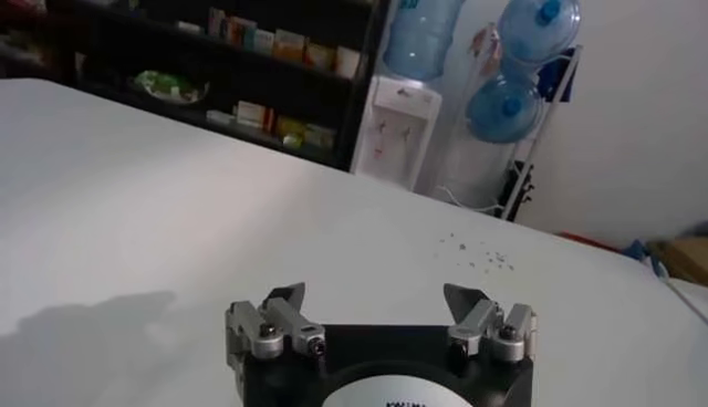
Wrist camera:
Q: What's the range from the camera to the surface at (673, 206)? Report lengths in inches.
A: Somewhere near 70.4 inches.
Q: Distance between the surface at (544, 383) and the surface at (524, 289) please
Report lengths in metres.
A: Looks like 0.152 metres.
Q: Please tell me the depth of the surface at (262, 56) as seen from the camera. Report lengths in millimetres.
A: Around 1635 millimetres.
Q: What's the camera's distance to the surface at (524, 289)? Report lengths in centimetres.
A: The depth is 46.4 centimetres.
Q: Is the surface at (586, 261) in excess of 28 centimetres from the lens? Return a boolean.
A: true
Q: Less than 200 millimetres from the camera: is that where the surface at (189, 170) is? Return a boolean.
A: false
